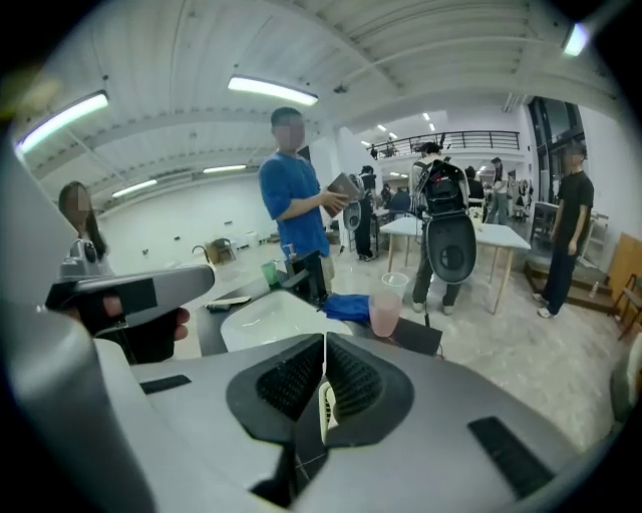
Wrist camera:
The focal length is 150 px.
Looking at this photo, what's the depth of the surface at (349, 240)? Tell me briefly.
The z-distance from the camera to the surface at (349, 240) is 324.0cm.
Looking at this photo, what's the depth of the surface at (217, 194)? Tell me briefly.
The z-distance from the camera to the surface at (217, 194) is 415.2cm.
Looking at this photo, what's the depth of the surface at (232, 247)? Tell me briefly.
The z-distance from the camera to the surface at (232, 247) is 435.5cm.
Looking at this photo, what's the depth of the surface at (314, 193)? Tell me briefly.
The z-distance from the camera to the surface at (314, 193) is 89.2cm.
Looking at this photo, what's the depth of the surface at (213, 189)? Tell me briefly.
The z-distance from the camera to the surface at (213, 189) is 402.9cm.
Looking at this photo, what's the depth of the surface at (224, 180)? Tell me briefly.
The z-distance from the camera to the surface at (224, 180) is 415.5cm.
